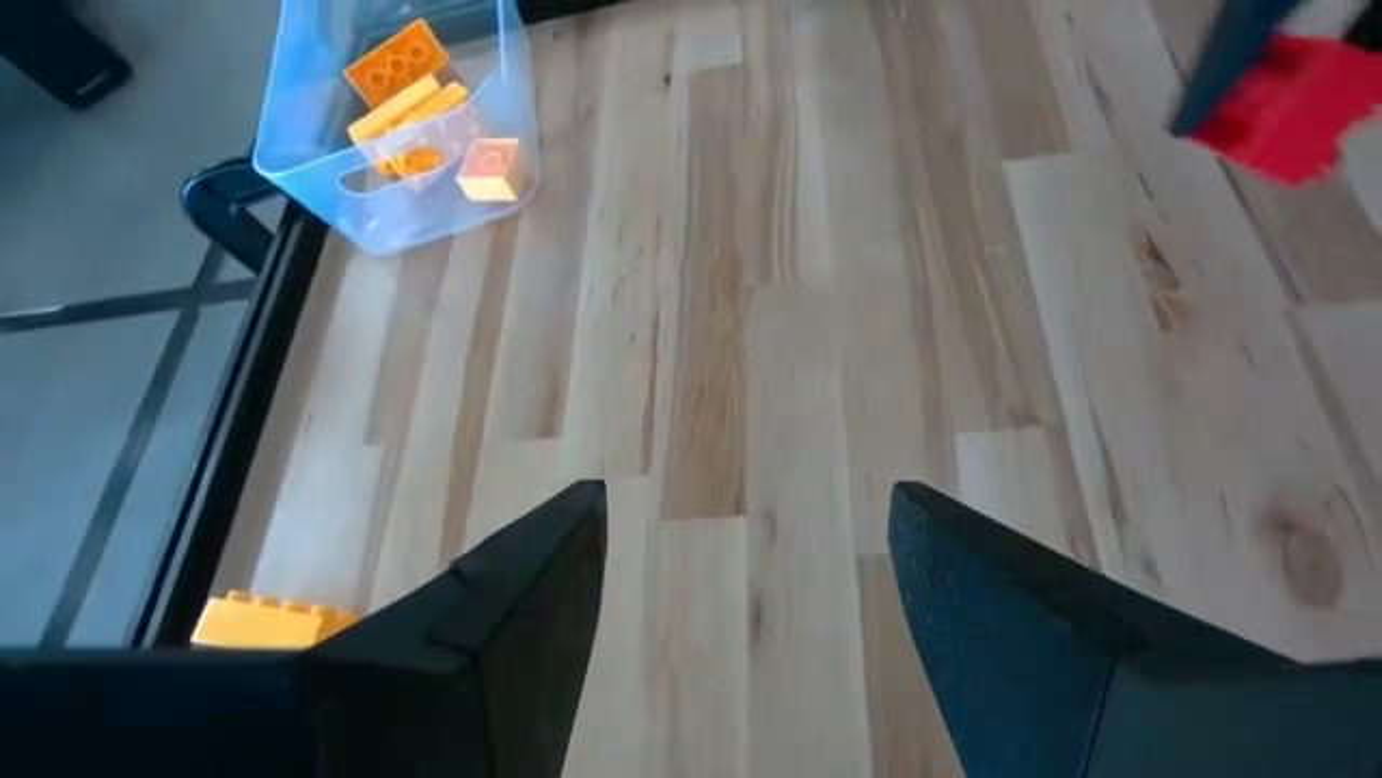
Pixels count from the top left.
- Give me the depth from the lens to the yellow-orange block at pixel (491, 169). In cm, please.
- 38.8 centimetres.
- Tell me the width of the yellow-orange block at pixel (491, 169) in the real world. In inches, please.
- 1.3 inches.
